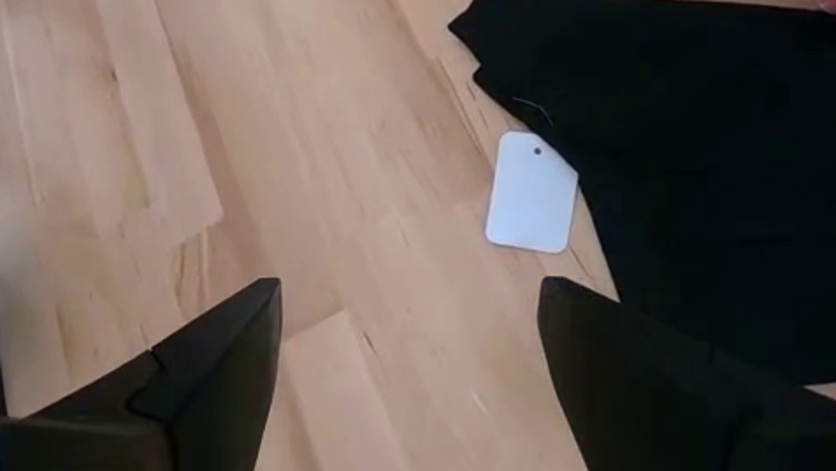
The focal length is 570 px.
how much sideways and how much vertical for the gripper to target the black cloth near <735, 116> 13.5 centimeters to the right and 0.9 centimeters up.
Lateral offset direction of the white tag near <536, 178> relative to the TCP: left or right? Right.
Would the white tag near <536, 178> remain out ahead of the end effector after it moves 30 centimeters forward? Return a boolean. False
Depth of the black cloth near <735, 116> from the viewer? 22.5 centimeters.
